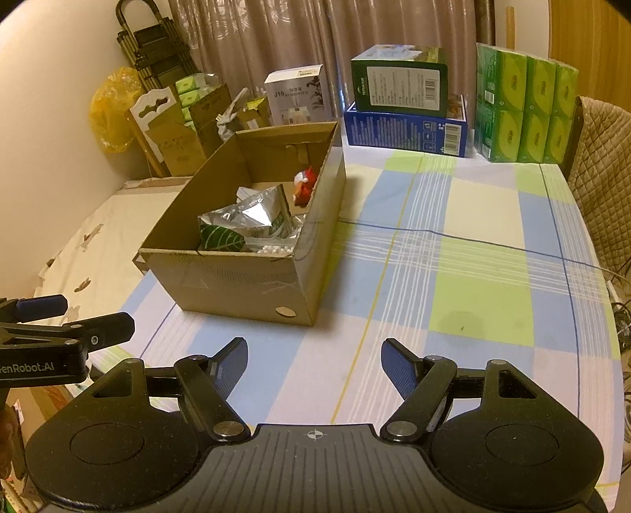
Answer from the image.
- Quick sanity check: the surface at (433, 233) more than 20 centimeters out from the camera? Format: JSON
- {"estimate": true}
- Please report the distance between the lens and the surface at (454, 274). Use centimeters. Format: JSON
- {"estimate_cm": 38.6}
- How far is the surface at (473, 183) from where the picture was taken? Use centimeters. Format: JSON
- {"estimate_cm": 50.9}
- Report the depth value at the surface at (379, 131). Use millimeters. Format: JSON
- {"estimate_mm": 607}
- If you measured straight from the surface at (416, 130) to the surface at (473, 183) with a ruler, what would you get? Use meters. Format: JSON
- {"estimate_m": 0.174}
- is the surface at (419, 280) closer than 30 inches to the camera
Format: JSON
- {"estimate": true}
